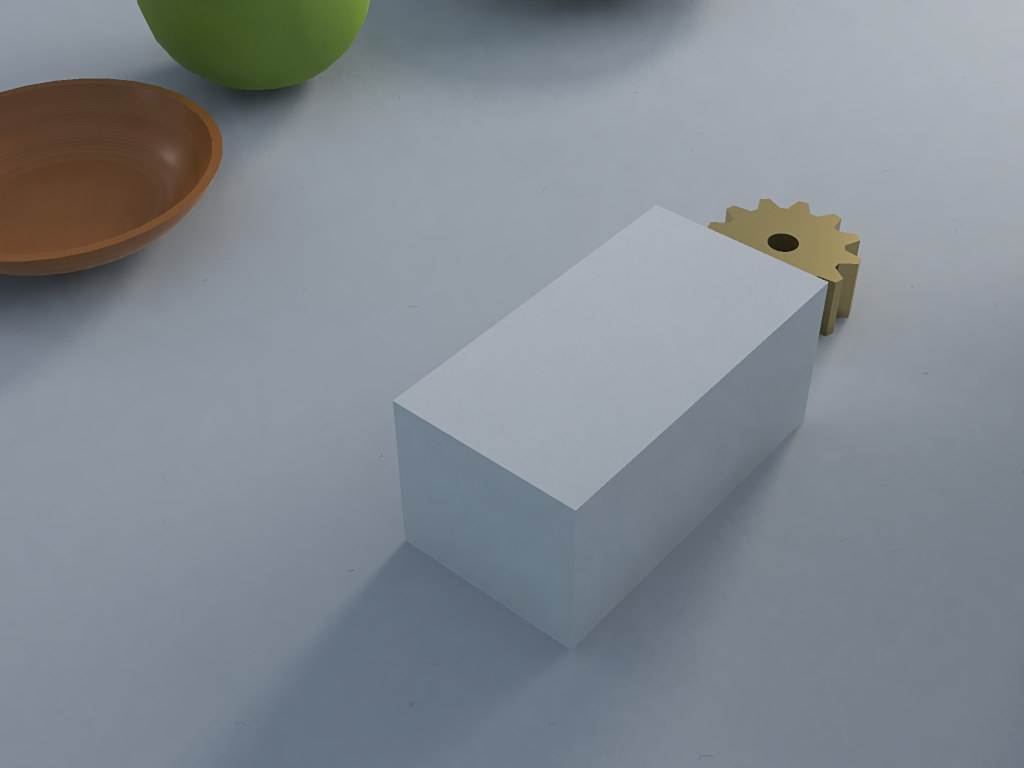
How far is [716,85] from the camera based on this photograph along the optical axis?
0.467 meters

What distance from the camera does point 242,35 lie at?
42.6 centimetres

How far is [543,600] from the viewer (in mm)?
291

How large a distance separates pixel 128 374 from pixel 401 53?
0.585ft

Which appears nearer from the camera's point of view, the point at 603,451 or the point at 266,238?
the point at 603,451

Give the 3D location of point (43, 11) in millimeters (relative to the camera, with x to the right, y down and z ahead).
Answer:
(-171, -136, 511)

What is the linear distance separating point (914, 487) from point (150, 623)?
176 millimetres

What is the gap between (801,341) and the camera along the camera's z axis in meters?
0.320

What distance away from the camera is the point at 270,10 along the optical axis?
0.423 meters

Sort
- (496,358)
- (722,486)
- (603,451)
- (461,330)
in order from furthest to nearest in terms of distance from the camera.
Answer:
(461,330) → (722,486) → (496,358) → (603,451)

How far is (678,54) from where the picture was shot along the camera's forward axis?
483 millimetres

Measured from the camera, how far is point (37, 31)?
500 millimetres

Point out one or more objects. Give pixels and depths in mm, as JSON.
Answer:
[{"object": "bowl", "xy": [97, 171], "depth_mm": 424}]

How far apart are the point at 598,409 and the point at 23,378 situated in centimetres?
16.1

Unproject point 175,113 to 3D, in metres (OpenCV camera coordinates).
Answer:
(-0.102, -0.082, 0.424)

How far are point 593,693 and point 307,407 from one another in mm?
110

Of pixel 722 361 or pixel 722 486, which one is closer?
pixel 722 361

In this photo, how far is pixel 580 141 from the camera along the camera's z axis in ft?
1.450
